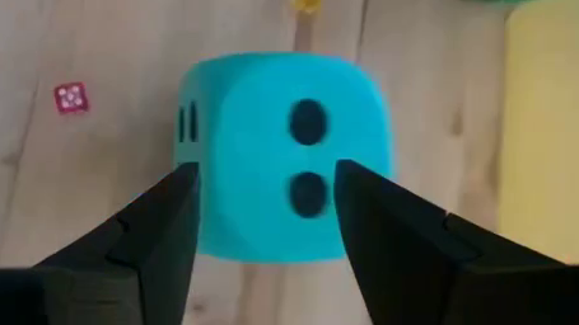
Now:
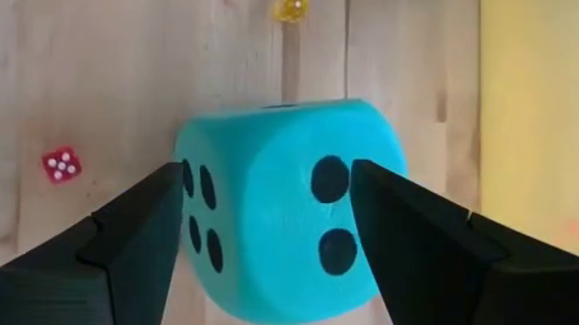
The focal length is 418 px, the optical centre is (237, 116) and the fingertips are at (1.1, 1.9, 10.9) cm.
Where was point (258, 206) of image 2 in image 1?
[230, 136]
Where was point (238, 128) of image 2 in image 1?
[221, 64]
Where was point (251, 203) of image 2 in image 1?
[223, 132]
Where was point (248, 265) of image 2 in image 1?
[219, 199]
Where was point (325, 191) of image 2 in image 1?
[301, 131]
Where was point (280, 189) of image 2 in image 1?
[255, 124]
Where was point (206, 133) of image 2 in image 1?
[197, 73]
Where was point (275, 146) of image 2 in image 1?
[255, 80]
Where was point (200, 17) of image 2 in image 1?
out of view
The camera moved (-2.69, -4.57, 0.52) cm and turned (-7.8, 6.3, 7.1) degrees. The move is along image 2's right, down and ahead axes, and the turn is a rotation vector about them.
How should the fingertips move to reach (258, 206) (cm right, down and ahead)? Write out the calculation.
Match in image 1: (230, 136)
Lens distortion: small
Corrected for the turn = (230, 136) rotated by (7.8, -6.3, -7.1) degrees = (183, 83)
Parallax in y = 83 - 206 = -123 px
Pixels from centre = 83 - 116 = -33 px
Depth = (focal length * move down - pixels from centre * move ahead) / parallax = (418 * (-4.57) - (-33) * 0.52) / (-123) = (-1910.26 - (-17.16)) / (-123) = -1893.1 / (-123) = 15.4 cm
Right of the camera = (x - centre x) * depth / focal length = (258 - 237) * 15.4 / 418 = 0.8 cm
Down from the camera = (y - centre y) * depth / focal length = (206 - 116) * 15.4 / 418 = 3.3 cm
From the fingertips = (right, down, depth) - fingertips = (0.8, 3.3, 15.4) - (1.1, 1.9, 10.9) = (-0.3, 1.4, 4.5) cm
Would closing now pinch that exact spot? no
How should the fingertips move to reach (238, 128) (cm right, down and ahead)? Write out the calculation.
Match in image 1: (221, 64)
Lens distortion: small
Corrected for the turn = (221, 64) rotated by (7.8, -6.3, -7.1) degrees = (163, 9)
Parallax in y = 9 - 128 = -119 px
Pixels from centre = 9 - 116 = -107 px
Depth = (focal length * move down - pixels from centre * move ahead) / parallax = (418 * (-4.57) - (-107) * 0.52) / (-119) = (-1910.26 - (-55.64)) / (-119) = -1854.62 / (-119) = 15.6 cm
Right of the camera = (x - centre x) * depth / focal length = (238 - 237) * 15.6 / 418 = 0.0 cm
Down from the camera = (y - centre y) * depth / focal length = (128 - 116) * 15.6 / 418 = 0.4 cm
From the fingertips = (right, down, depth) - fingertips = (0.0, 0.4, 15.6) - (1.1, 1.9, 10.9) = (-1.1, -1.5, 4.7) cm
Would closing now pinch that exact spot? no
